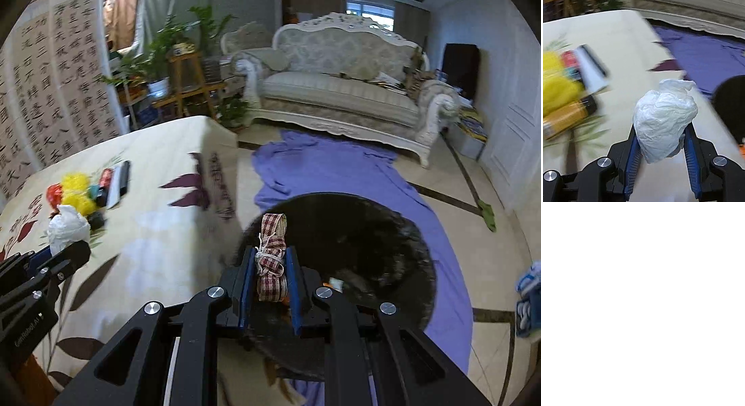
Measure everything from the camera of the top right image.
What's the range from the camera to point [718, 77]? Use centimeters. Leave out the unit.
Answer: 118.9
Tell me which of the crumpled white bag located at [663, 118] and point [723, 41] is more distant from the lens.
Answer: point [723, 41]
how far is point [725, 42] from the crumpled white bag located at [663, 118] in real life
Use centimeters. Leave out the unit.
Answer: 169.2
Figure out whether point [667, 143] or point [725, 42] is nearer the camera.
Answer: point [667, 143]
